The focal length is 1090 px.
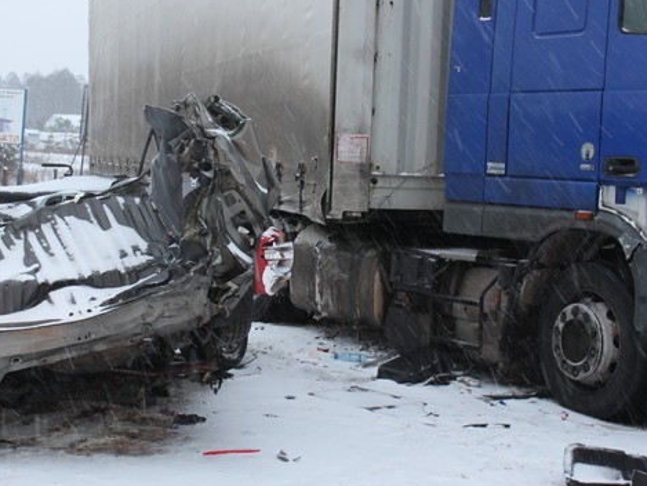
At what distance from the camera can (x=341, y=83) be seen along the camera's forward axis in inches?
324

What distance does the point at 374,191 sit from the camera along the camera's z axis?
27.1 feet

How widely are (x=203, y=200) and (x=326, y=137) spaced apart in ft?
8.18

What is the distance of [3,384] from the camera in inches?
243

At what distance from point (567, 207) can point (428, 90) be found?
1707mm

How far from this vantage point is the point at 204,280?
19.1 feet

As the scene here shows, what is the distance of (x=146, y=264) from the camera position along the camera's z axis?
20.9 feet

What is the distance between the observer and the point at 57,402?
22.3ft

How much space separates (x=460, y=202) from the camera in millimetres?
7946

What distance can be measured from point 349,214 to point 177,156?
2.43 meters

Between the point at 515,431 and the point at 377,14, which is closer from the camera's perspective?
the point at 515,431

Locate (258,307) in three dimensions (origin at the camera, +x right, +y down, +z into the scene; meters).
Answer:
(-0.37, 0.36, 6.22)

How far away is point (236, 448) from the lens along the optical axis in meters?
6.03

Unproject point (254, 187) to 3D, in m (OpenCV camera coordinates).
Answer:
(-0.38, -0.31, 6.02)

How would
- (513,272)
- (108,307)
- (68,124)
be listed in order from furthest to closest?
1. (68,124)
2. (513,272)
3. (108,307)

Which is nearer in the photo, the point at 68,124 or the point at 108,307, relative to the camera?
the point at 108,307

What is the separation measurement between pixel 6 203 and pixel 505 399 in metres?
3.59

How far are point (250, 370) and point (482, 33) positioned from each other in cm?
303

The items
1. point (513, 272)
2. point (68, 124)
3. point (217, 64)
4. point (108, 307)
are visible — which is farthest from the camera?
point (68, 124)

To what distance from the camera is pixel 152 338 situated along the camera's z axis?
5.79 meters

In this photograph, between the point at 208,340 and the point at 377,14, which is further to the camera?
the point at 377,14

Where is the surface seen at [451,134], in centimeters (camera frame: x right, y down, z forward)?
(95, -80, 802)

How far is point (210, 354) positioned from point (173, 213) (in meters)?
0.84
